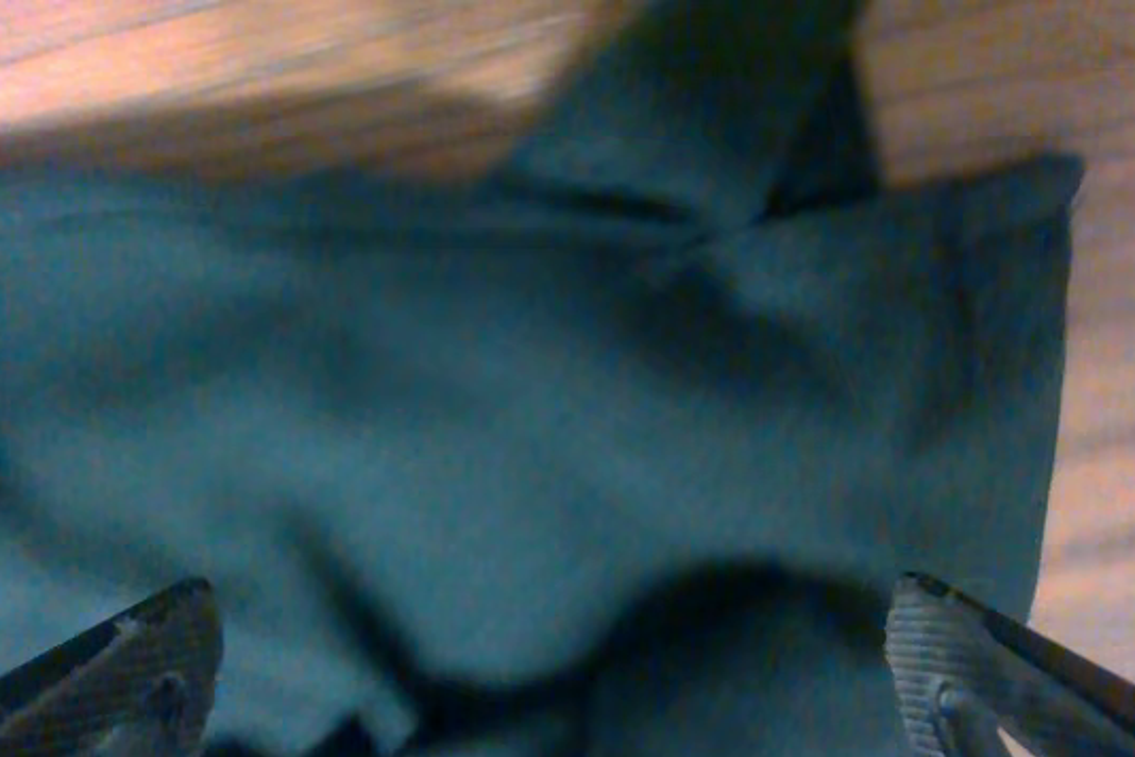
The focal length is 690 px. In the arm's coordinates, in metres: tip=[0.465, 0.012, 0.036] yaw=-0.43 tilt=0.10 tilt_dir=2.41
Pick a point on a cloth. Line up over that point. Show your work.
Cloth: at (551, 424)
Going straight down, the gripper lands at: (568, 486)
Offset right in the image ≈ -0.003 m
Offset up in the image ≈ 0.014 m
Image right, in the arm's axes = (cos(yaw), sin(yaw)) = (cos(-0.43), sin(-0.43)) = (0.909, -0.417)
Image up, in the arm's axes = (-sin(yaw), cos(yaw)) = (0.417, 0.909)
Move = offset right × image right + offset up × image up = -0.003 × (0.909, -0.417) + 0.014 × (0.417, 0.909) = (0.003, 0.014) m
Goal = tip + move = (0.465, 0.012) + (0.003, 0.014) = (0.468, 0.026) m
Distance to move = √(0.003² + 0.014²) = 0.014 m
Already lined up (within 0.02 m)? 0.014 < 0.02, so yes
